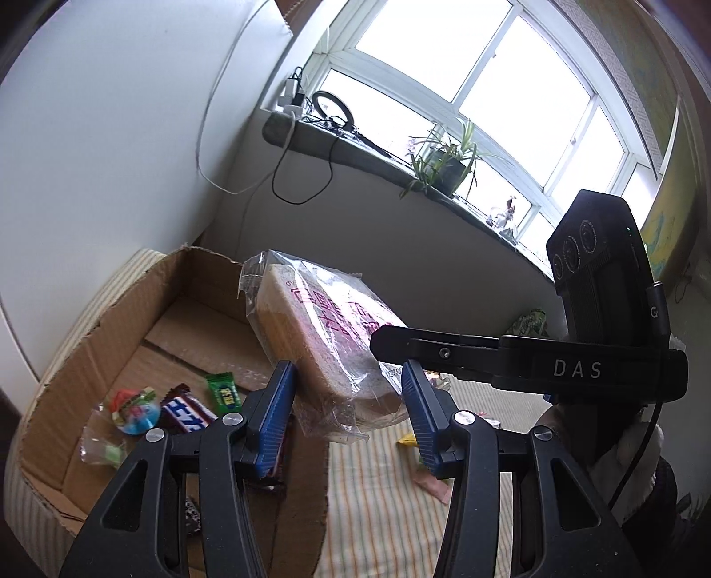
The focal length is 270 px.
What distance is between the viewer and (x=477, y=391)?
391 mm

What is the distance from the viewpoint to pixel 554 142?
122.6 centimetres

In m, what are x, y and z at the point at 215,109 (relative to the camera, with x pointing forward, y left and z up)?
(0.316, 0.212, 0.293)

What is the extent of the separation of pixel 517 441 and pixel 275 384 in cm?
8.6

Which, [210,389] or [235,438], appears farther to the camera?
[210,389]

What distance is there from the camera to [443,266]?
792 millimetres

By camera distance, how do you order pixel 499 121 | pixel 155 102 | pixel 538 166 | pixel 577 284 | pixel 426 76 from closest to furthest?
1. pixel 577 284
2. pixel 155 102
3. pixel 426 76
4. pixel 499 121
5. pixel 538 166

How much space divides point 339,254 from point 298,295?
24.18 inches

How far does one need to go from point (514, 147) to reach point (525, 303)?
3.467ft

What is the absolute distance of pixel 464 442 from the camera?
65 mm

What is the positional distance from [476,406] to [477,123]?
4.950 feet

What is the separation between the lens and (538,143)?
1.244 meters

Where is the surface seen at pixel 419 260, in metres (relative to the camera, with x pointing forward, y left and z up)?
(0.773, -0.201, 0.102)

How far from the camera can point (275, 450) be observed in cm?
7.8

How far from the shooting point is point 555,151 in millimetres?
1264

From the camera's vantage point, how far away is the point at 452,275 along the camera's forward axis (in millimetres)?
813

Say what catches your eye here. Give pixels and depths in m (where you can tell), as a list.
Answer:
- cardboard box (111, 329)
- green sweet (223, 391): 0.199 m
- dark bar (187, 411): 0.155 m

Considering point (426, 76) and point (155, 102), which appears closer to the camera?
point (155, 102)
